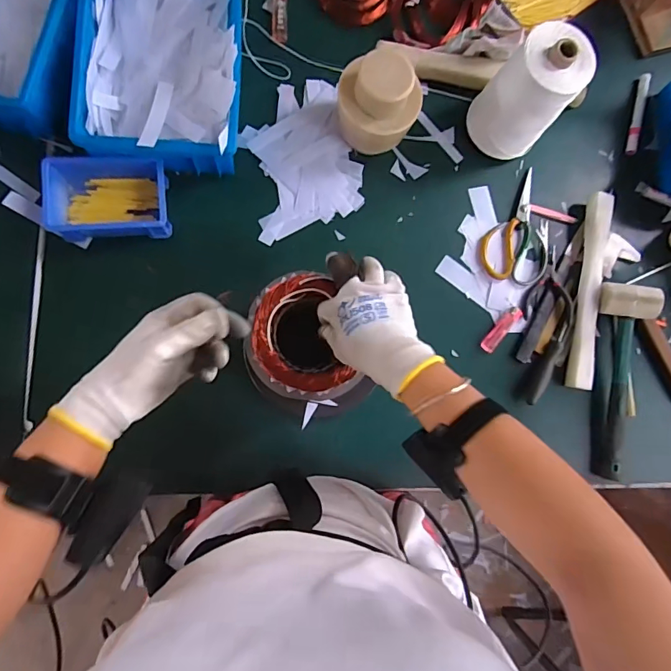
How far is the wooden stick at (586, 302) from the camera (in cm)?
67.3
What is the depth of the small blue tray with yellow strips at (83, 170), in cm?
59.9
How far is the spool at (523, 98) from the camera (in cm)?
62.1
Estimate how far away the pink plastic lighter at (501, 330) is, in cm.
66.9
